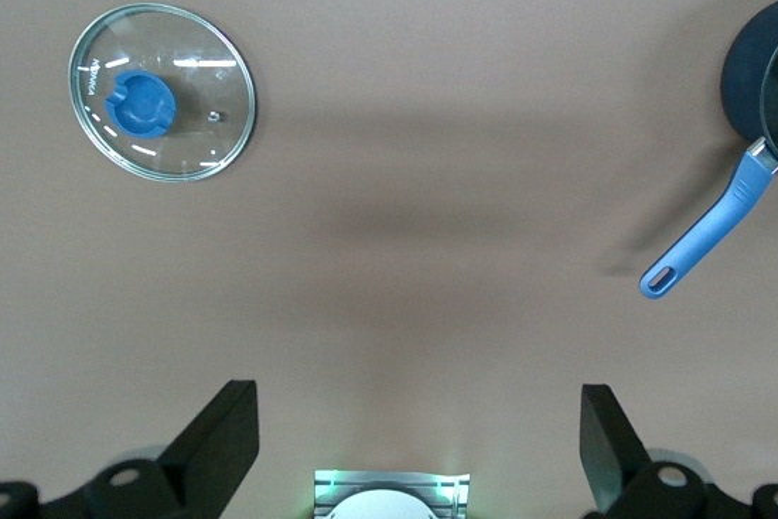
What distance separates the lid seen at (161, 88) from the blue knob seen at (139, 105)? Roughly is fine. 28 millimeters
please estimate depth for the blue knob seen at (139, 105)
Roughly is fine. 482 millimeters
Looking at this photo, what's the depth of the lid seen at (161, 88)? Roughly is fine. 476 millimeters
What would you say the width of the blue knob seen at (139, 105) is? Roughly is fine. 54 millimeters
